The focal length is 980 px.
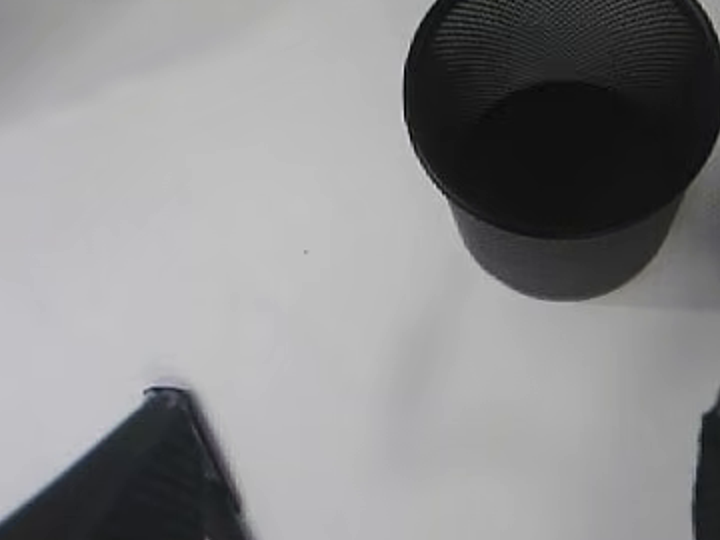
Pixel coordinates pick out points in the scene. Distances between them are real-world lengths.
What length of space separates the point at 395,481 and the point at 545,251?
0.12m

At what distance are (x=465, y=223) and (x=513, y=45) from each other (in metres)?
0.07

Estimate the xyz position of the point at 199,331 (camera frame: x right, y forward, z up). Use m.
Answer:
(-0.058, 0.364, -0.022)

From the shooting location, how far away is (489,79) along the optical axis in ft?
1.08

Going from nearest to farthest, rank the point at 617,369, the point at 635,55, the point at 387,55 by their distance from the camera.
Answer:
1. the point at 635,55
2. the point at 617,369
3. the point at 387,55

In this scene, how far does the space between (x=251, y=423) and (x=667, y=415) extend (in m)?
0.14

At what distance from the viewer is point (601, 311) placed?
13.22 inches

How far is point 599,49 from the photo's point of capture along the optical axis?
313 millimetres

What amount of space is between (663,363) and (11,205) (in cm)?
25.0

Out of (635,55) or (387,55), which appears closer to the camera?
(635,55)

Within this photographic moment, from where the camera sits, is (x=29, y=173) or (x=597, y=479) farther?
(x=29, y=173)

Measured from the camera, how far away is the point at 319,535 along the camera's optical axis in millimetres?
340

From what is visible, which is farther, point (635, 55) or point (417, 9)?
point (417, 9)

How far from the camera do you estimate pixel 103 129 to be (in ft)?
1.28

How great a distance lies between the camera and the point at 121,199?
0.38 metres

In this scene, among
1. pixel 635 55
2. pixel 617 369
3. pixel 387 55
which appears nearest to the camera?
pixel 635 55

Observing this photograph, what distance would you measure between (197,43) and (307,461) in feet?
0.55

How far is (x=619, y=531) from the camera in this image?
1.050ft

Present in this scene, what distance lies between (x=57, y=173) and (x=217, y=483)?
13.6cm

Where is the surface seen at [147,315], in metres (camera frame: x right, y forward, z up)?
(-0.077, 0.370, -0.016)

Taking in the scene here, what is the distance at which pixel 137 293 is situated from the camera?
37.2 centimetres

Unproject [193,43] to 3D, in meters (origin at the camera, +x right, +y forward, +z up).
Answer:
(-0.065, 0.391, 0.090)

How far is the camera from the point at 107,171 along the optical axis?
38.6 cm
